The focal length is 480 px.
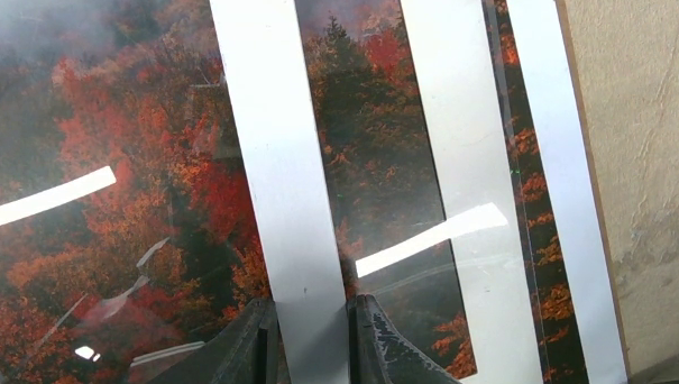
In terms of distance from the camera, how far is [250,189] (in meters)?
0.148

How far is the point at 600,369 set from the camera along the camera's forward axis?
7.31 inches

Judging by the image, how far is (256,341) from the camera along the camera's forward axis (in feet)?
0.347

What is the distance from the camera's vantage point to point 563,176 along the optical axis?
168 millimetres

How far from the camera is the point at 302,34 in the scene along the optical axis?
144mm

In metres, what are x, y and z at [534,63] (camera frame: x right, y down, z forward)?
(0.064, -0.042, 0.159)

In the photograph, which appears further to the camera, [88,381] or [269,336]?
[88,381]

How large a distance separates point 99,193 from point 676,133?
0.645ft

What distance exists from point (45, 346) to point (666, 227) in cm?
22.1

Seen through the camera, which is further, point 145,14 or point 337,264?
point 337,264

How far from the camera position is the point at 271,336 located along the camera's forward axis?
0.118 m

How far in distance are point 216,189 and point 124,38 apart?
0.048m

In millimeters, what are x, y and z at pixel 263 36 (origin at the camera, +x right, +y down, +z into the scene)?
(-22, -44, 142)

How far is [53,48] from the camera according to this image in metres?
0.133

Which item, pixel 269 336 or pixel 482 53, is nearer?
pixel 269 336

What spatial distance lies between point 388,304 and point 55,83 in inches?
4.76

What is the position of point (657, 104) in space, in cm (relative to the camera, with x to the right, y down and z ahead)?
(11.2, -3.1, 17.1)

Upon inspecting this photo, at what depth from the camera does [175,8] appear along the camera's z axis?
136 millimetres

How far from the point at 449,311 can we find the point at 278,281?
62mm

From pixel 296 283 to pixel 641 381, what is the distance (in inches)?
5.97

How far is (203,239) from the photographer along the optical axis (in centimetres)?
14.9
